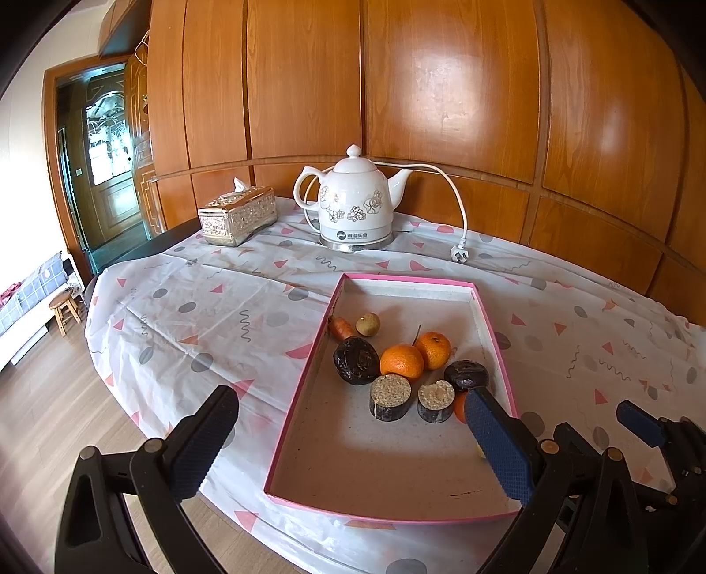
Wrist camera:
[request] need width of the big orange near 400,359
Tell me briefly.
[reply] Measured across, the big orange near 400,359 comes to 3.9 centimeters.
[request] So how far is the big orange near 400,359 from the pink tray near 347,463? Answer in a sentence.
[reply] The Euclidean distance from the big orange near 400,359 to the pink tray near 347,463 measures 10.1 centimeters.
[request] How far is the spotted cloth near 187,319 from me, looking through this camera? Answer in a sentence.
[reply] In camera coordinates, the spotted cloth near 187,319 has a depth of 34.8 centimeters.
